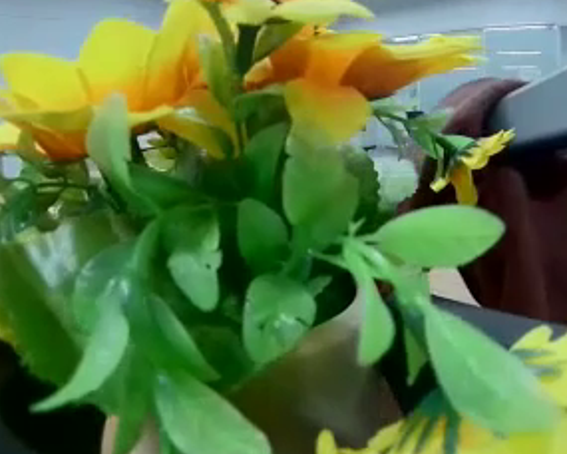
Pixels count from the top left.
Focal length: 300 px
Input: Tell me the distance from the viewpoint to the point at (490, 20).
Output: 3.36 m
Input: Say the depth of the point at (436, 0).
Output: 3.65 m
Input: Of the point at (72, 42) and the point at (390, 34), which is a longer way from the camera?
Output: The point at (390, 34)
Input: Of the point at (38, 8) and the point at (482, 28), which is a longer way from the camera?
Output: The point at (482, 28)
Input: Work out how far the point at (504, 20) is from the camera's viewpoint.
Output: 3.25 m
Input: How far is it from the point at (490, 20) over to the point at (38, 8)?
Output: 6.08 m
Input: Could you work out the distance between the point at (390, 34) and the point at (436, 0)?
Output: 0.93 m
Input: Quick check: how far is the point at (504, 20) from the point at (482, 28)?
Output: 0.36 m
